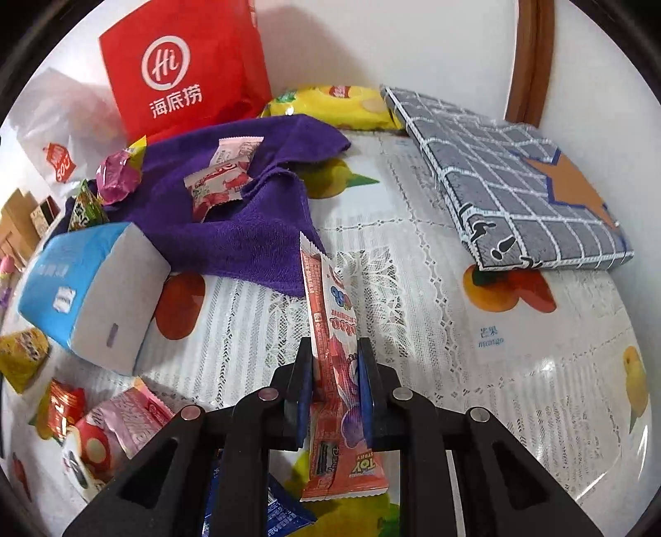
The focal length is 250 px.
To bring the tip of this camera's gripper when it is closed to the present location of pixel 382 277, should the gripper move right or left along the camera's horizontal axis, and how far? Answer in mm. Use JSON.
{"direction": "right", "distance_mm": 27}

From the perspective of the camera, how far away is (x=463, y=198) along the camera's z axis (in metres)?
0.151

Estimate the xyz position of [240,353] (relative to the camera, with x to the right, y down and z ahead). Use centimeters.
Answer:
(-5.1, 3.9, 12.6)

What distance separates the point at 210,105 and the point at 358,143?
0.200 metres

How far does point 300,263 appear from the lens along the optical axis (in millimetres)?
143

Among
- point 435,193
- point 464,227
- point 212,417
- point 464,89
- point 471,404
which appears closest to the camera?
point 212,417

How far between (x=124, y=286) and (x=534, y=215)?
0.287 m

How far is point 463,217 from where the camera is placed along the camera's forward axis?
0.490ft

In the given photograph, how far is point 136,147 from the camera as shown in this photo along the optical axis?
0.207 meters

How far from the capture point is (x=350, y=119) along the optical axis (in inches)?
10.86

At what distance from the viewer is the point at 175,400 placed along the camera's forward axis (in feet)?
0.354

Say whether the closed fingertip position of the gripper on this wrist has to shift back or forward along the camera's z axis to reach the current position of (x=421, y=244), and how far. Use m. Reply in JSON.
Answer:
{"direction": "forward", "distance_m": 0.034}

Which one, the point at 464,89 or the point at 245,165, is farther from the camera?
the point at 464,89

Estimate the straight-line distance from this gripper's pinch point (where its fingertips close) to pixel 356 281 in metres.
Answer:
0.043

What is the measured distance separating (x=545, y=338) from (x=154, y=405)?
0.747ft

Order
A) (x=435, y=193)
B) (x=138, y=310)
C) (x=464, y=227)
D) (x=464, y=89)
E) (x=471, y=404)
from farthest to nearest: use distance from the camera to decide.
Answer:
(x=464, y=89), (x=435, y=193), (x=464, y=227), (x=138, y=310), (x=471, y=404)

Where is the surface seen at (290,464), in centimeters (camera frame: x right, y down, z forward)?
(-2.0, 8.3, 9.2)

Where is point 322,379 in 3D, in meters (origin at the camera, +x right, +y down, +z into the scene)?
(-0.005, 0.040, 0.098)

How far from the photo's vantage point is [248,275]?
0.149 metres

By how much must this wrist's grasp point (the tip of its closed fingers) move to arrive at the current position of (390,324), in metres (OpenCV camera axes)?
(0.028, -0.013, 0.002)

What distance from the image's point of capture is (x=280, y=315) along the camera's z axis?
0.139 m

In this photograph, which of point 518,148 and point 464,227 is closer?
point 464,227

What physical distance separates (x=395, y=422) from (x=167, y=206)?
25.9 cm

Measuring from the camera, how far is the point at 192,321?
0.137 metres

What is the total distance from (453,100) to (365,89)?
0.608 feet

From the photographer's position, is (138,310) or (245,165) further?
(245,165)

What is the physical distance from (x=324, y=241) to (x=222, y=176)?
106 millimetres
